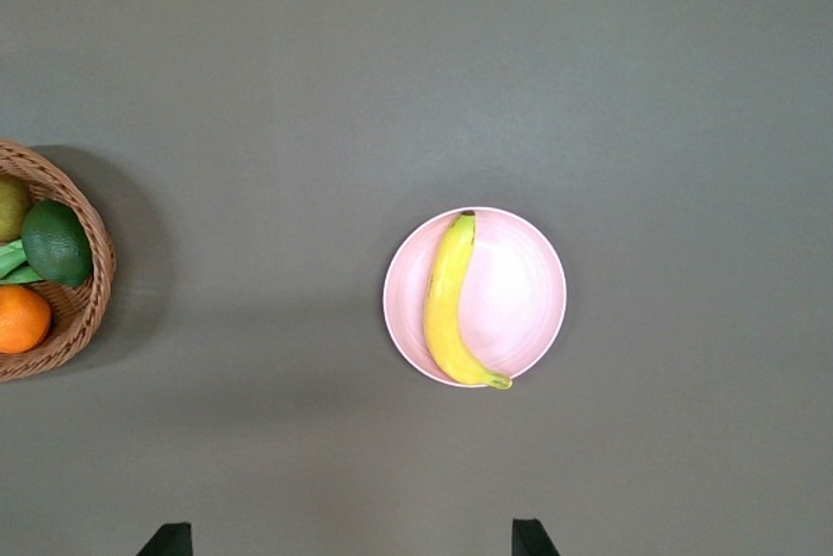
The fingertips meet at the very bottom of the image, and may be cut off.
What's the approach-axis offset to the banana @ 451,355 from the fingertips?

The forward distance from the fingertips along the gripper's pointing direction to the banana @ 451,355 is 424 millimetres.

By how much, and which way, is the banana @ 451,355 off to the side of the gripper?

Laterally, the banana @ 451,355 lies away from the gripper tips by 83 millimetres right.

